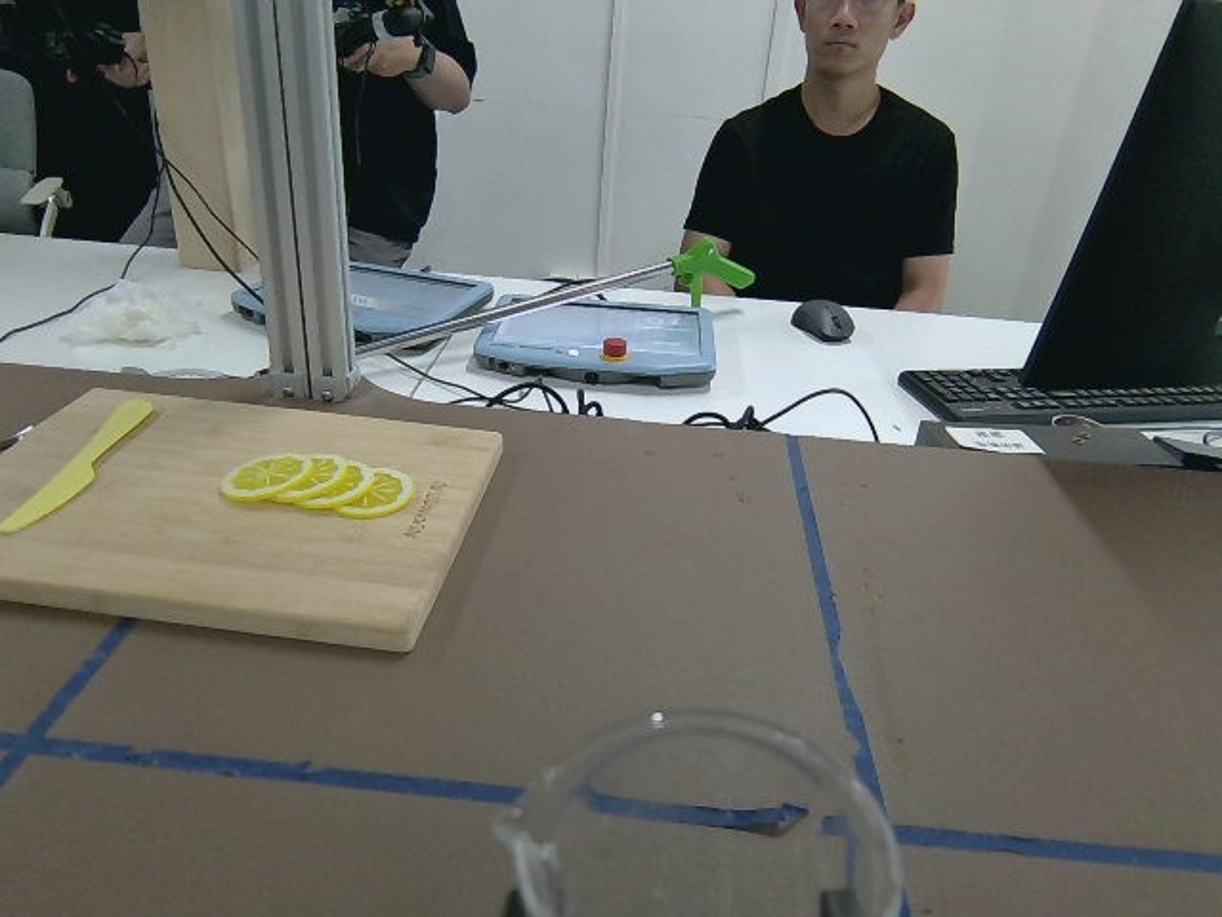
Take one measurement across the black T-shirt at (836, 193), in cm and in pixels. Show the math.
True size ≈ 47.0 cm
Opposite edges: (697, 183), (955, 203)
Apparent size = √((955 − 697)² + (203 − 183)²) = 259 px
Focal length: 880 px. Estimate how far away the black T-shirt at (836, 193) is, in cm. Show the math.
Distance = focal length × true size / apparent size = 880 × 47.0 / 259 = 159.7 cm
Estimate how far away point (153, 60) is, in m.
1.216
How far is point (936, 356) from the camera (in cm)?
123.1
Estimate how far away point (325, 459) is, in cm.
60.5
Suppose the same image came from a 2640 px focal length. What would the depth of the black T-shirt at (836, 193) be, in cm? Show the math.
Distance = focal length × true size / apparent size = 2640 × 47.0 / 259 = 479.1 cm
